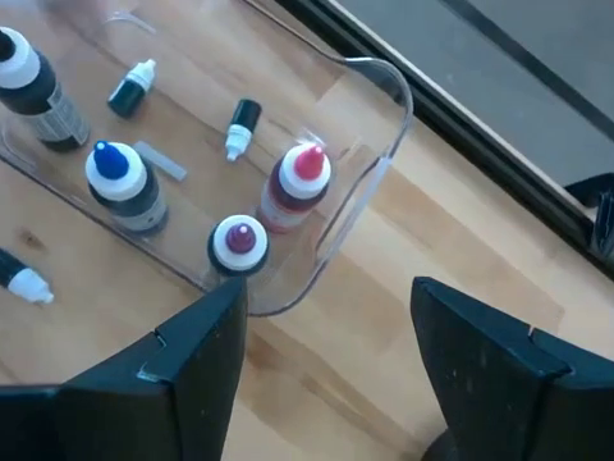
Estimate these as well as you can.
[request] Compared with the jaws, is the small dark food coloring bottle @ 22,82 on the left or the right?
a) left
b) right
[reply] a)
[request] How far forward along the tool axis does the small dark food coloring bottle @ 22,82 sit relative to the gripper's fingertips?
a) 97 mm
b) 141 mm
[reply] b)
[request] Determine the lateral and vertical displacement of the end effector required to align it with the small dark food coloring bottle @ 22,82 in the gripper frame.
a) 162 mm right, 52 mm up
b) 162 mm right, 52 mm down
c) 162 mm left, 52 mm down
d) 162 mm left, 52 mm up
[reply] d)
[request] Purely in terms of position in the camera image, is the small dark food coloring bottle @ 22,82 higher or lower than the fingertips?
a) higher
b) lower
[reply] a)
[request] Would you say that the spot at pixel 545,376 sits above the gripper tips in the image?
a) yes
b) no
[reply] b)
